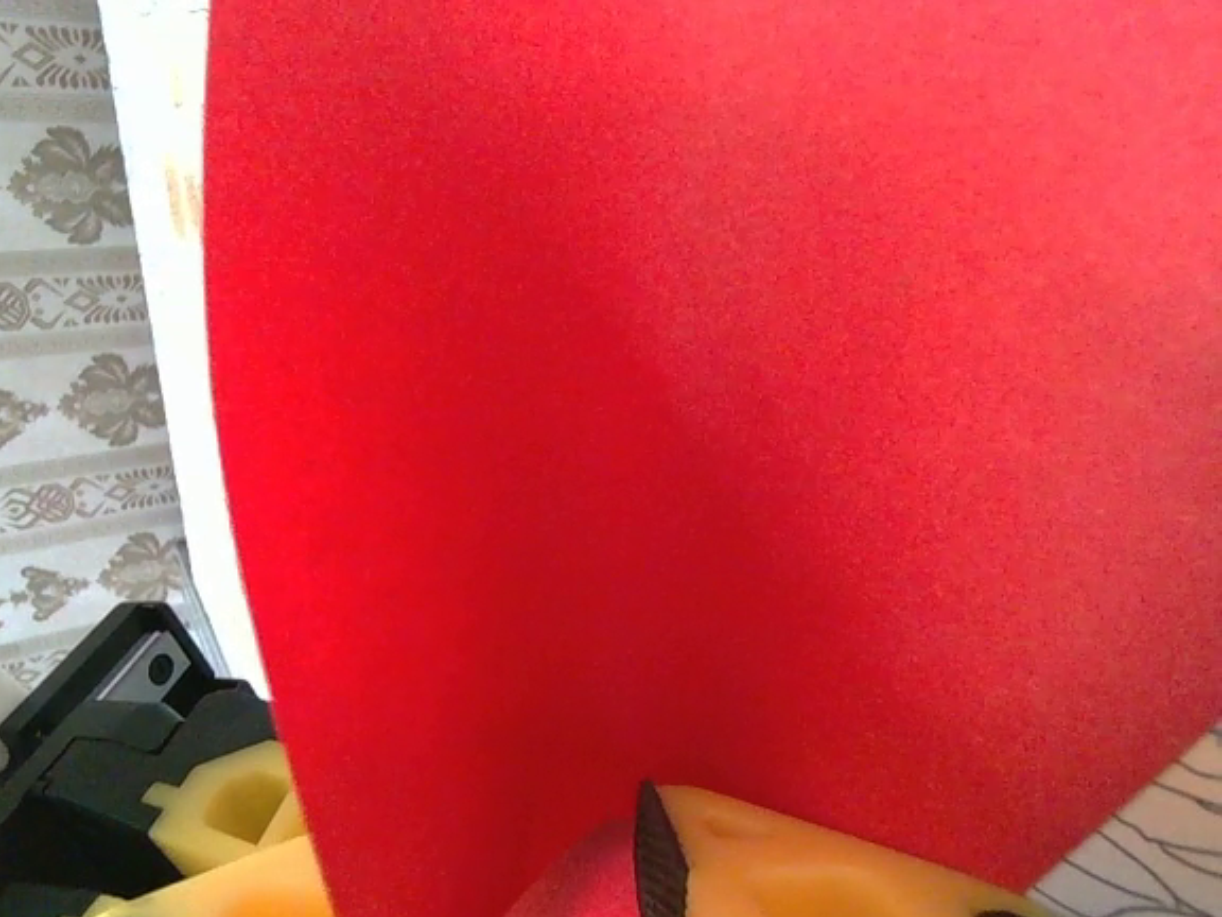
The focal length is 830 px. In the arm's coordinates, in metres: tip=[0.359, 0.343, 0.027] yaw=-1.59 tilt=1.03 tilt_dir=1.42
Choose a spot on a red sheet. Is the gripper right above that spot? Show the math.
Red sheet: at (720, 387)
Where the gripper would land: (559, 824)
Offset right in the image ≈ 0.009 m
Offset up in the image ≈ 0.050 m
Image right, in the arm's axes = (cos(yaw), sin(yaw)) = (cos(-1.59), sin(-1.59)) = (-0.019, -1.000)
Image up, in the arm's axes = (-sin(yaw), cos(yaw)) = (1.000, -0.019)
Move = offset right × image right + offset up × image up = 0.009 × (-0.019, -1.000) + 0.050 × (1.000, -0.019) = (0.050, -0.010) m
Goal = tip + move = (0.359, 0.343) + (0.050, -0.010) = (0.409, 0.333) m
Distance to move = √(0.050² + (-0.010)²) = 0.051 m
Lined up (within 0.02 m)? 0.051 ≥ 0.02, so no
